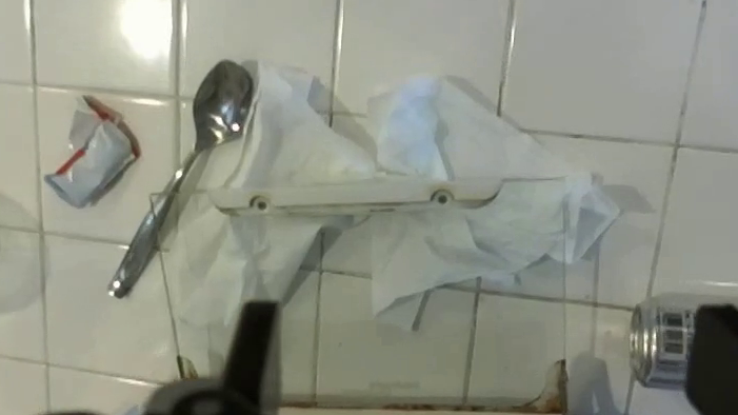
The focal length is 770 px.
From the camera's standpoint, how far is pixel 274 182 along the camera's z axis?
1.705 feet

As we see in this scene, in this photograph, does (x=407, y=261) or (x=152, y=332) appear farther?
(x=152, y=332)

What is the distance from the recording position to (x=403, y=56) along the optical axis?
0.508 meters

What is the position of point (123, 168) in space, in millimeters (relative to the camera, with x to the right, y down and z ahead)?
(-178, -28, 555)

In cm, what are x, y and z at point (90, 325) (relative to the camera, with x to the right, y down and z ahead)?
(-22.0, 9.4, 59.8)

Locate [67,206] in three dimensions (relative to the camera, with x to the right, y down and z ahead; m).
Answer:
(-0.228, 0.000, 0.577)

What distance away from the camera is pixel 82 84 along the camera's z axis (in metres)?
0.552

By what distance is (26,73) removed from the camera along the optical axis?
558 millimetres

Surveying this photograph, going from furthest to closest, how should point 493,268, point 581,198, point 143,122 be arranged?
point 143,122
point 493,268
point 581,198

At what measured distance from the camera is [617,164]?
1.642ft

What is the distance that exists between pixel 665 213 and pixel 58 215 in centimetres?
43.3

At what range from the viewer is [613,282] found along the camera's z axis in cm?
51.9

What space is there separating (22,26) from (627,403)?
502 mm

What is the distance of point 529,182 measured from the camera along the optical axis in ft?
1.561

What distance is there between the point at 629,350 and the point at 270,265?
25.2 cm

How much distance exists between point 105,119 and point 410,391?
29.2cm

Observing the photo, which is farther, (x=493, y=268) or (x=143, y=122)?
(x=143, y=122)

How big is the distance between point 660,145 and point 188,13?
1.050 ft

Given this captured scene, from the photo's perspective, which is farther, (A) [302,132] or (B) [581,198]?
(A) [302,132]

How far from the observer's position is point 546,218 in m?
0.482

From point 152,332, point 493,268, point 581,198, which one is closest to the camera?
point 581,198

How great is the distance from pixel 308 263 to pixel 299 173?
6.9cm

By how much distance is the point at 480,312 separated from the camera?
1.764ft
